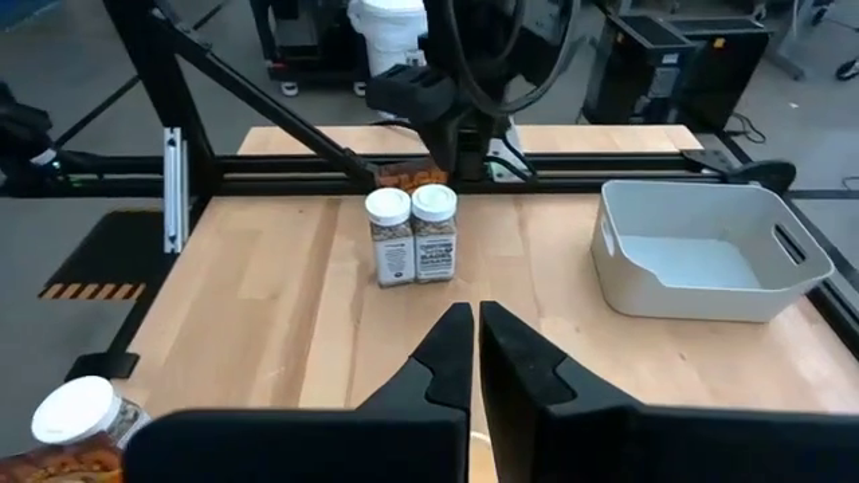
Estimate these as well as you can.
Query: In the image, is the white cap at (75, 413) up or down from the white-capped spice jar at (434, 196)?
Result: Down.
Query: Going by the photo, to move the white-capped spice jar at (434, 196) to where the white cap at (75, 413) is, would you go right or left?
Result: Left.
Query: So to get the white cap at (75, 413) to the white-capped spice jar at (434, 196), are we moving it closer to the camera or farther from the camera?
Result: Farther.
